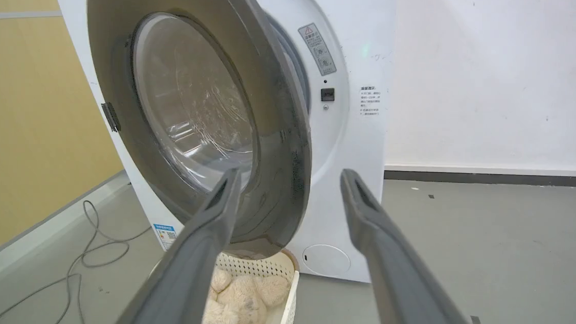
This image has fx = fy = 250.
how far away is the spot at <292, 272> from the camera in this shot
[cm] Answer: 54.4
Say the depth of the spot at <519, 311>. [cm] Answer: 52.2
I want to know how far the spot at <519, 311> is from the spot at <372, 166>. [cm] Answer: 49.1
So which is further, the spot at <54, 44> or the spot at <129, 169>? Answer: spot at <54, 44>
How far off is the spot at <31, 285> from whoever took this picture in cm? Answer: 71.8
